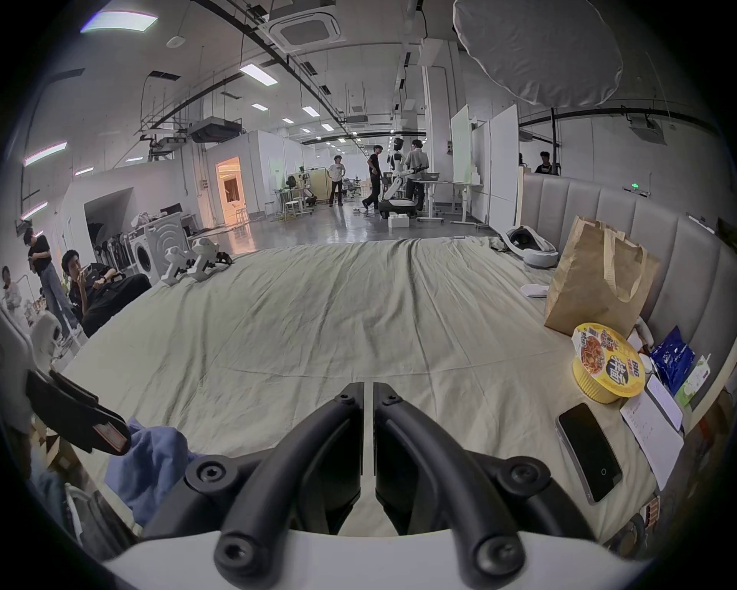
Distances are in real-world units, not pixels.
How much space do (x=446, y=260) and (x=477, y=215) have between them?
356.3 cm

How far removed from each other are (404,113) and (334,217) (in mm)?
4518

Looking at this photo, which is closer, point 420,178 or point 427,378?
point 427,378

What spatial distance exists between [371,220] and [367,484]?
4272 millimetres

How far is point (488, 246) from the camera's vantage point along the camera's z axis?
0.837 meters

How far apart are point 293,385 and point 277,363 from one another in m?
0.066

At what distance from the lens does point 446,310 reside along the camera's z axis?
1.560ft

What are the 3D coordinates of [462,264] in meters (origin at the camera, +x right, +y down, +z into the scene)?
(0.320, -0.104, 0.695)

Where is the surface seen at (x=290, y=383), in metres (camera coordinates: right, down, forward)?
(-0.128, 0.143, 0.323)

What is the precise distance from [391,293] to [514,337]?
31.3 centimetres

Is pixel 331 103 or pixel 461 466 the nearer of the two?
pixel 461 466

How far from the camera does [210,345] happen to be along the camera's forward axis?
0.401 metres

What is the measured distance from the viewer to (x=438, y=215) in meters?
4.153

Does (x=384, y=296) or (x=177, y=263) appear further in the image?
(x=177, y=263)

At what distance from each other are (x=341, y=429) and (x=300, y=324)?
41.6cm

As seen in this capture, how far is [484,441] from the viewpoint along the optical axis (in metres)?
0.216

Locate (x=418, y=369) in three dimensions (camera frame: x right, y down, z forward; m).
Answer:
(0.081, 0.121, 0.339)

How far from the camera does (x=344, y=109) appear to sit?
5613mm

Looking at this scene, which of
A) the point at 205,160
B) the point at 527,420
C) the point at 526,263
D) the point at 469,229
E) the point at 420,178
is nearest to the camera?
the point at 527,420

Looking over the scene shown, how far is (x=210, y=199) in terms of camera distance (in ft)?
18.839

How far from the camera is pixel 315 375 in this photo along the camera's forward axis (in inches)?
13.32

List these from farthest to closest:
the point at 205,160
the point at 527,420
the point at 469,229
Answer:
the point at 205,160 → the point at 469,229 → the point at 527,420

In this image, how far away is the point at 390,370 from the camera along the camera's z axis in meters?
0.342
